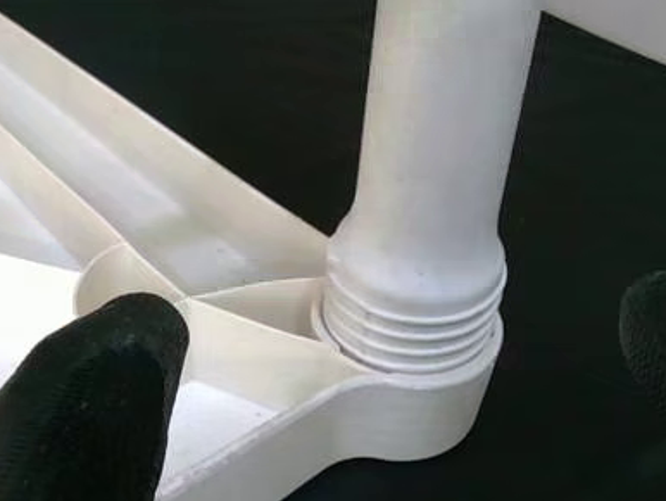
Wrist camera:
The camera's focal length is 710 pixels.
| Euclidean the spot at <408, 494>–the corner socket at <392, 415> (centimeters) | 2.5 |
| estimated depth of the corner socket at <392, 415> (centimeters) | 21.3 |
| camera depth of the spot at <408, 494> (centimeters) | 21.4 |
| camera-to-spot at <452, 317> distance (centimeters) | 20.5 |
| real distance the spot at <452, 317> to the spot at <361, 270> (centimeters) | 3.0 |
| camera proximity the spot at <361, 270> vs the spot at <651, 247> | spot at <361, 270> |
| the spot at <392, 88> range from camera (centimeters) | 17.9 |
